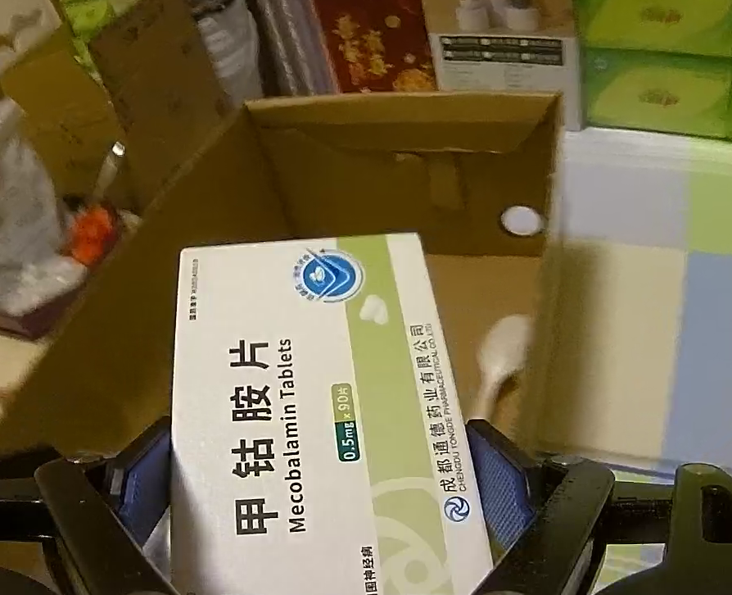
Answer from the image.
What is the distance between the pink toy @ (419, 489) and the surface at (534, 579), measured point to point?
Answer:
This image doesn't seem to have a pink toy in it.
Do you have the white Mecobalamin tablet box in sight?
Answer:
yep
